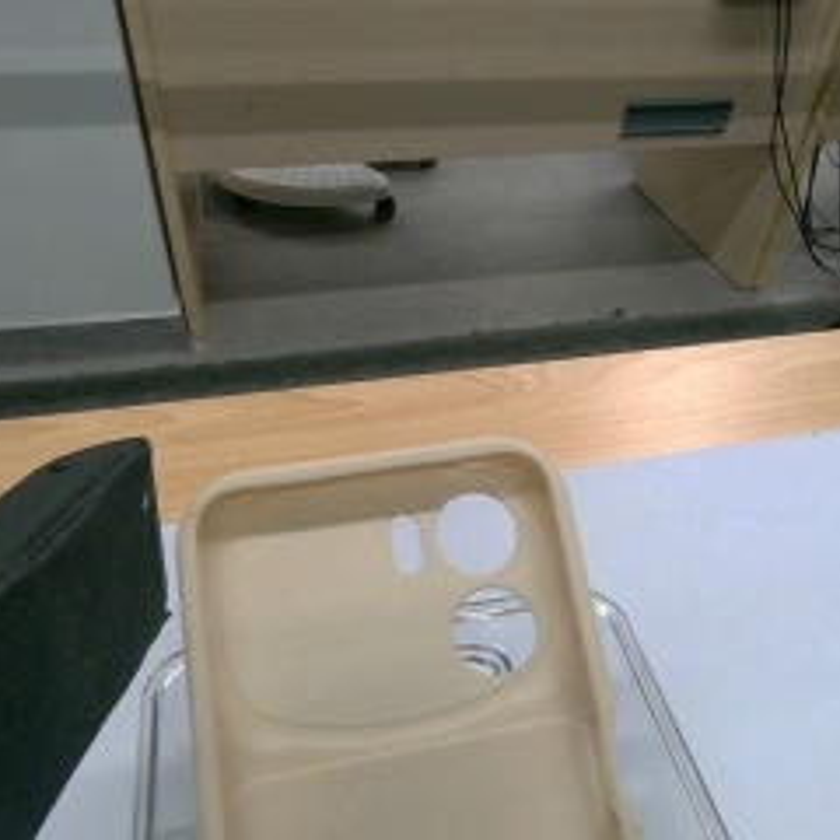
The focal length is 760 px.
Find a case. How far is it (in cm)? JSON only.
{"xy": [383, 673], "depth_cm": 15.8}
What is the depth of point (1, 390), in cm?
130.3
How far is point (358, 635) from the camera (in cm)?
15.9
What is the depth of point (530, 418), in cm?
36.1
